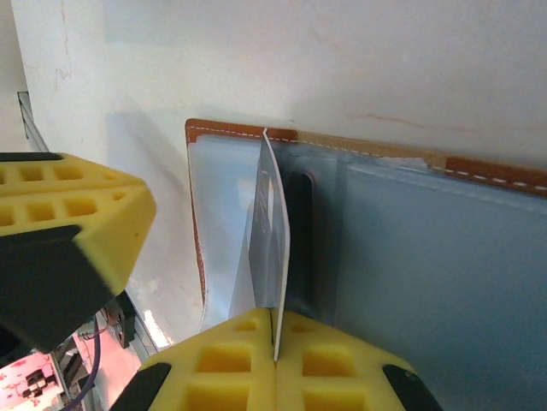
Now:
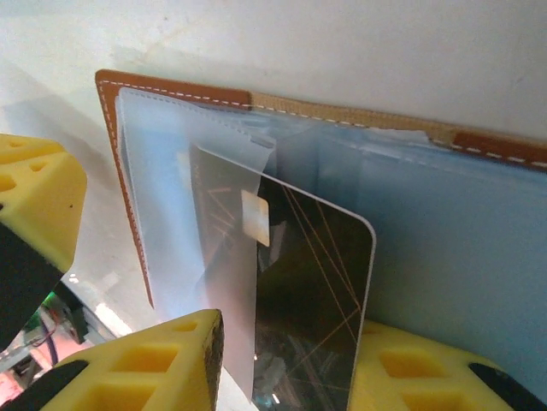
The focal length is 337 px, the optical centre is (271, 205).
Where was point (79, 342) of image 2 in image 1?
[124, 346]
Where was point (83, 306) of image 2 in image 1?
[136, 314]
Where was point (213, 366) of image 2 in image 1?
on the gripper
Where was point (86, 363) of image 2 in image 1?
on the gripper
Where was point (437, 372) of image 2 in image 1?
on the gripper
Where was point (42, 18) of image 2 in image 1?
[179, 82]
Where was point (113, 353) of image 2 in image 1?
on the gripper
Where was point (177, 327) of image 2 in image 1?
on the gripper
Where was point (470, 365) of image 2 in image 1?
on the gripper
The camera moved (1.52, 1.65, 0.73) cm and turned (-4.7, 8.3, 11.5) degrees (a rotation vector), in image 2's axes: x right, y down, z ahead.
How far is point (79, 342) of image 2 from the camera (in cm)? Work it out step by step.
In image 1: (124, 346)
Lens distortion: small
Corrected for the turn = (124, 346) rotated by (4.7, -8.3, -11.5) degrees = (99, 355)
Disparity in x = 99 − 79 = 20 px
Pixels from centre = 99 − 271 = -172 px
Depth = (focal length × move right − pixels from centre × move ahead) ÷ disparity = (337 × 1.52 − (-172) × 0.73) ÷ 20 = (512.24 − (-125.56)) ÷ 20 = 637.8 ÷ 20 = 31.9 cm
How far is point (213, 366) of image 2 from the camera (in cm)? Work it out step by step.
In image 1: it moves with the camera, so can't triangulate
Depth ≈ 8.2 cm
